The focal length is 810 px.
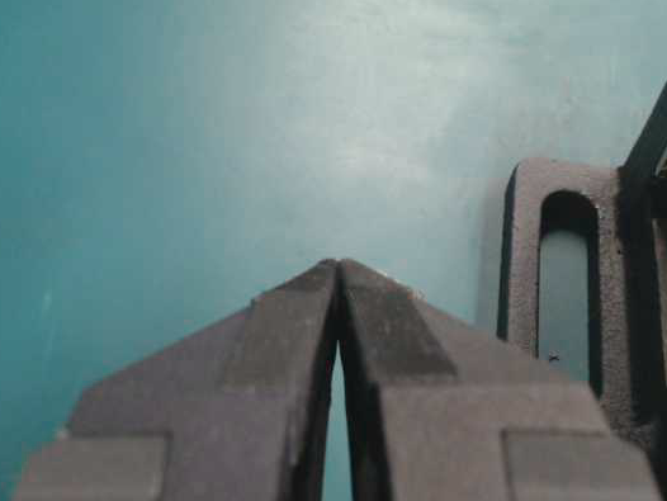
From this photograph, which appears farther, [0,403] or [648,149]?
[648,149]

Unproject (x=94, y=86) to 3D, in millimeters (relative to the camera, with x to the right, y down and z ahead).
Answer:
(-83, -57, 279)

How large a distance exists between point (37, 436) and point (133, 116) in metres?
0.116

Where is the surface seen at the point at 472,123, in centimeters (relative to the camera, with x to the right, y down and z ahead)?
(4.8, -4.4, 27.9)

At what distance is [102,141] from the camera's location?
0.264 metres

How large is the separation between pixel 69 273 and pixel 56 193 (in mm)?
31

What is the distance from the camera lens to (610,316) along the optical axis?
226 mm

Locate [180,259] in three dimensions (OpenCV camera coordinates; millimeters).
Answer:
(-45, 3, 239)

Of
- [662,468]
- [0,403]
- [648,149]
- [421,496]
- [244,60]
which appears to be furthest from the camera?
[244,60]

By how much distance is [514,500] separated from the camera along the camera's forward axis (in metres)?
0.070

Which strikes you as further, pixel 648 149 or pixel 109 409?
pixel 648 149

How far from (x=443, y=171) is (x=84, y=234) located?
4.54 inches

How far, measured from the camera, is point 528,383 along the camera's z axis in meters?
0.085

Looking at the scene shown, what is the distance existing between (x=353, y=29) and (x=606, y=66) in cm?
9.5

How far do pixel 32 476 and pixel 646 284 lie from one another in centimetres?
18.0

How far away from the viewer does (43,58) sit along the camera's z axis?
0.286 m

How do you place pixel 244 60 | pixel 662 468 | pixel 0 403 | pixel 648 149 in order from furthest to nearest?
pixel 244 60, pixel 648 149, pixel 0 403, pixel 662 468

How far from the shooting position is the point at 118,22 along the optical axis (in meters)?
0.301

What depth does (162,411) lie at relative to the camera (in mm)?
83

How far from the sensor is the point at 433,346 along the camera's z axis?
98 millimetres

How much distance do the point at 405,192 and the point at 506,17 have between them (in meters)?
0.101

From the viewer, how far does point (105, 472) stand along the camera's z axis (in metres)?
0.073

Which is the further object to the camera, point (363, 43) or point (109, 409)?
point (363, 43)
